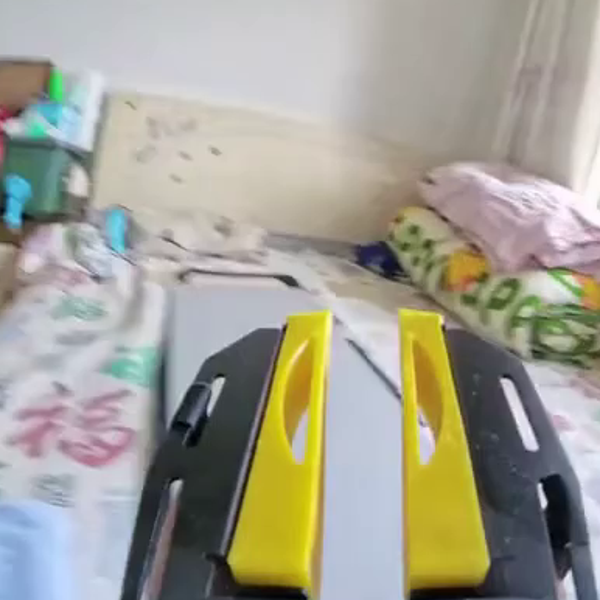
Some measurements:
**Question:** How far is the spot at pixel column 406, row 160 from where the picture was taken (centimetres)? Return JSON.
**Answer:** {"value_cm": 258.7}

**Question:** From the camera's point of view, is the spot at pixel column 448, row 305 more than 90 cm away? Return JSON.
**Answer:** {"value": true}

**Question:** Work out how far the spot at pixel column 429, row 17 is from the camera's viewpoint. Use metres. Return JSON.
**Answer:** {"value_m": 2.317}

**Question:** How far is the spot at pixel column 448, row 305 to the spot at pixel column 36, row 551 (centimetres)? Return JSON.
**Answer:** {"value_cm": 169.3}

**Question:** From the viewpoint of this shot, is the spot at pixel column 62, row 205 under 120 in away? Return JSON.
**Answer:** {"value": true}

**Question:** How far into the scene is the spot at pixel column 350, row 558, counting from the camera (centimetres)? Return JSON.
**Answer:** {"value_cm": 58.2}

